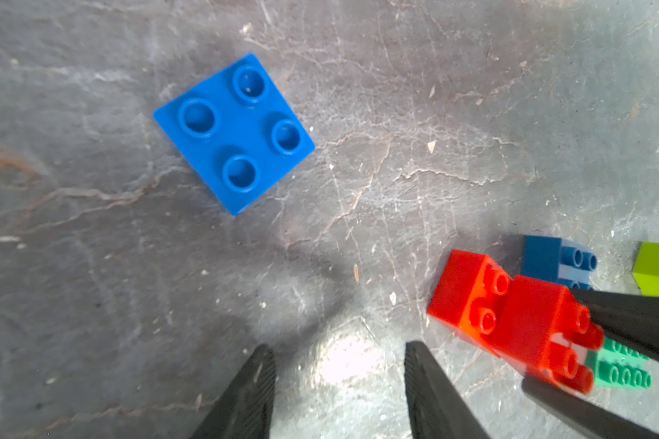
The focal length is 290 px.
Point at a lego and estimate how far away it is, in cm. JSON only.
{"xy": [231, 123], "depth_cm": 7.9}
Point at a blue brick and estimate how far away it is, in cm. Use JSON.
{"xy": [559, 261], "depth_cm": 15.3}
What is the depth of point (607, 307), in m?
0.116
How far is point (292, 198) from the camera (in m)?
0.107
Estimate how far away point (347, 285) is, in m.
0.116
